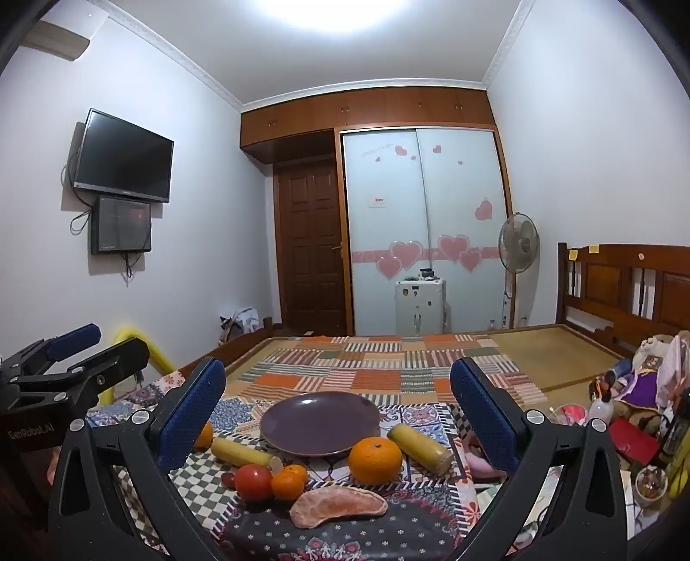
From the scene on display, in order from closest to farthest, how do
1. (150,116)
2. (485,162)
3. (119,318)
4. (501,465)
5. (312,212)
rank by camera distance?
(501,465) < (119,318) < (150,116) < (485,162) < (312,212)

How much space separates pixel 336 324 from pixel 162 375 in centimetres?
199.2

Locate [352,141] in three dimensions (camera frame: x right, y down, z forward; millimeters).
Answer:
(140, -1342, 2221)

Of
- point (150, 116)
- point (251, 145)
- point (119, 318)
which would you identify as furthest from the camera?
point (251, 145)

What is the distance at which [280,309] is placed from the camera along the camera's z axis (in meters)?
3.164

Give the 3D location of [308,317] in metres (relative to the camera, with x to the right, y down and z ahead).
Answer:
(-0.337, 0.360, 3.097)

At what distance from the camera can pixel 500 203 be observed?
1986 mm

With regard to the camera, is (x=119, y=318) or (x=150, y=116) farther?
(x=150, y=116)

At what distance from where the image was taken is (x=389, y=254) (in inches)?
89.24

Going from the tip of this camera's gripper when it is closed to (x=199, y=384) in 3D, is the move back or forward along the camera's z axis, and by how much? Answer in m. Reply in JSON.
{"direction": "back", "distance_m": 0.040}

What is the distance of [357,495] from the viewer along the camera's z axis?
228 millimetres

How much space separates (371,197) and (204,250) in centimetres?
147.8

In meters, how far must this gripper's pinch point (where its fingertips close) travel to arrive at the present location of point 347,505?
0.217

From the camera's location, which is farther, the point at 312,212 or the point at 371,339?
the point at 312,212

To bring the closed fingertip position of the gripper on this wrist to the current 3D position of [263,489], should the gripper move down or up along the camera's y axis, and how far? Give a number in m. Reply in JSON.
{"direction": "down", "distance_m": 0.189}

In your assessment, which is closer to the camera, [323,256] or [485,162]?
[485,162]

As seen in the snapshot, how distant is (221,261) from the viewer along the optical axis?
2.148 metres

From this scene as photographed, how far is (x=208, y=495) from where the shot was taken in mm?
227

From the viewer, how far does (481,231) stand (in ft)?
6.734

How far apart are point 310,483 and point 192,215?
1.975 meters

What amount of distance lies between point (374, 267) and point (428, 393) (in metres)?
1.579

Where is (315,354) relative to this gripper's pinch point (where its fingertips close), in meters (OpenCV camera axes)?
(-0.107, 0.300, 1.173)

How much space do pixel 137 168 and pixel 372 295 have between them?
204.6 cm

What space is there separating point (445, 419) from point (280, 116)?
9.193 feet

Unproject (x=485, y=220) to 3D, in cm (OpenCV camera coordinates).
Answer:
(130.1, -57.6, 203.4)

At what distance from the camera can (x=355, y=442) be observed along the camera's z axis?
334mm

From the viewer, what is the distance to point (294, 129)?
224.8 cm
